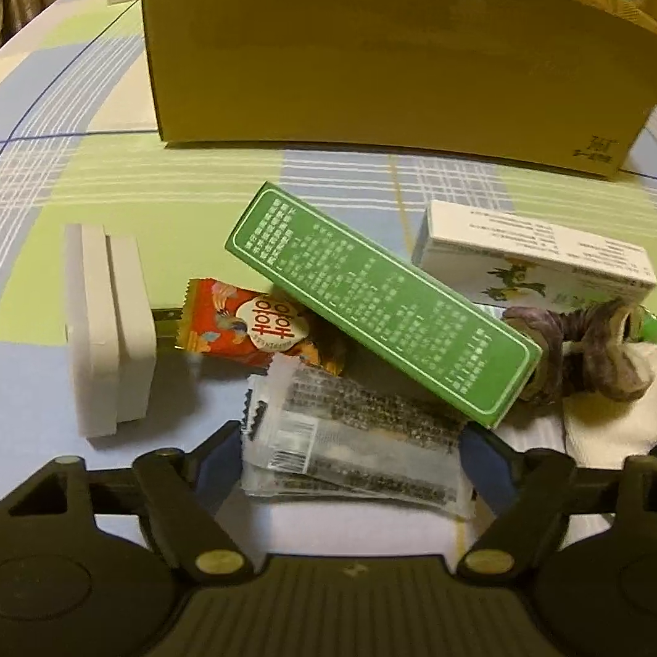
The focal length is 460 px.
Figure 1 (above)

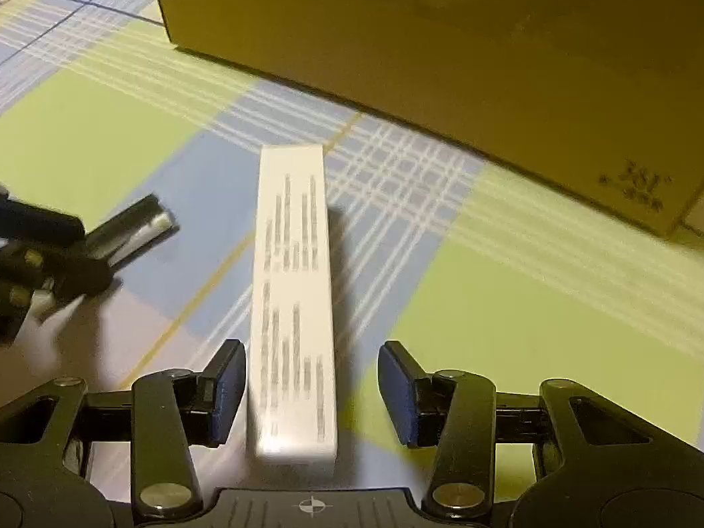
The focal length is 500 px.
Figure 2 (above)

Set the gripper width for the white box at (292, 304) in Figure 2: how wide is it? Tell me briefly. Maybe 2.3 centimetres.
